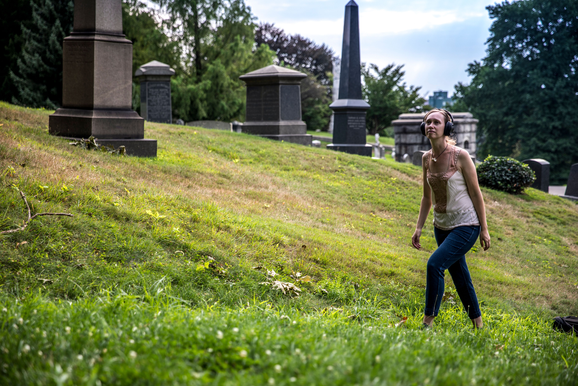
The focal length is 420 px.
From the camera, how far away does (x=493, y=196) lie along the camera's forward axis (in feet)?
36.7

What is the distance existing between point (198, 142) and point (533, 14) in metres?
30.9

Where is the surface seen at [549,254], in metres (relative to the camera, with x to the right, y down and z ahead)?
(4.94, 1.17, 7.91)

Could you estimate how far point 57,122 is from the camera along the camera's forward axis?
7.52 meters

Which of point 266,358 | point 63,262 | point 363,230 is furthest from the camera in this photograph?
point 363,230

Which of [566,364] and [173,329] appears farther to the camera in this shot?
[566,364]

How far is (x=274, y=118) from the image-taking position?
14.4 m

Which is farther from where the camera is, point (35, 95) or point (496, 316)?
point (35, 95)

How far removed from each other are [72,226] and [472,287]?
11.9 ft

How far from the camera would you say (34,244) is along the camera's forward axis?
11.0 ft

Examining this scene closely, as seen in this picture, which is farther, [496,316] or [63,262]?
[496,316]

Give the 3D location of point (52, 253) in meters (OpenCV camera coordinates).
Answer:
(-1.90, 0.48, 3.35)

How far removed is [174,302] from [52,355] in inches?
42.8

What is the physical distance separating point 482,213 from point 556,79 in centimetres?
3279

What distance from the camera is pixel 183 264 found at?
371 cm

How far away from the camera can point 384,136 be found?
4241 cm

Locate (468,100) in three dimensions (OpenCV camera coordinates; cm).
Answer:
(1483, -762, 3444)

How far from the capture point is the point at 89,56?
7.34m

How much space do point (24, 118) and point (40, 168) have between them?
165 inches

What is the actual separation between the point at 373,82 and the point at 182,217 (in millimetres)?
33977

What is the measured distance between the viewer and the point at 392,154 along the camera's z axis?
899 inches

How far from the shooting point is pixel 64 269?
10.5 feet

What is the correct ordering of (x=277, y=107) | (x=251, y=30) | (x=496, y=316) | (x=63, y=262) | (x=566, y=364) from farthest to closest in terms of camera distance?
(x=251, y=30)
(x=277, y=107)
(x=496, y=316)
(x=63, y=262)
(x=566, y=364)
